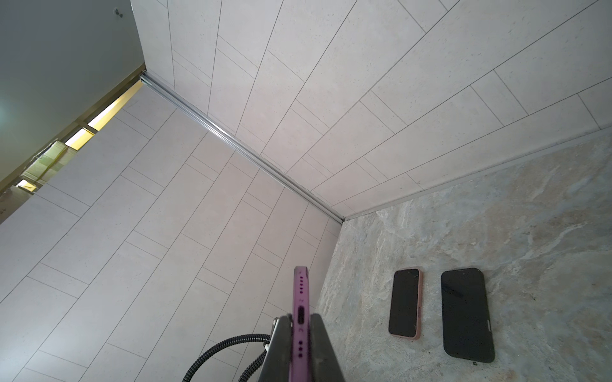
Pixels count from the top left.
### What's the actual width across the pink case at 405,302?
6.9 cm

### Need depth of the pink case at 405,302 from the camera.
49.5 cm

